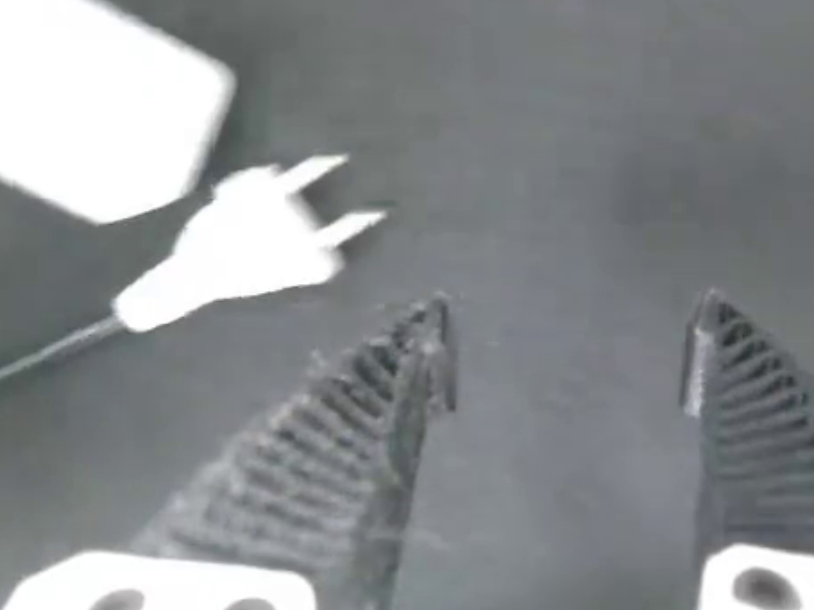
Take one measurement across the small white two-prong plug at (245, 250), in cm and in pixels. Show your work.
Real size ≈ 2.4 cm
Endpoints: (226, 178), (258, 295)
Apparent size = sqrt((258 - 226)^2 + (295 - 178)^2) = 121 px
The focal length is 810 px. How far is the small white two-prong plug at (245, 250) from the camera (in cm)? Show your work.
Distance = focal length * real size / apparent size = 810 * 2.4 / 121 = 16.1 cm
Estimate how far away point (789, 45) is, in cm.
15.2
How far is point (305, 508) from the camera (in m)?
0.087
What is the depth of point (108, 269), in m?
0.163
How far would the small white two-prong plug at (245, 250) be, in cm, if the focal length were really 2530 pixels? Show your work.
Distance = focal length * real size / apparent size = 2530 * 2.4 / 121 = 50.2 cm
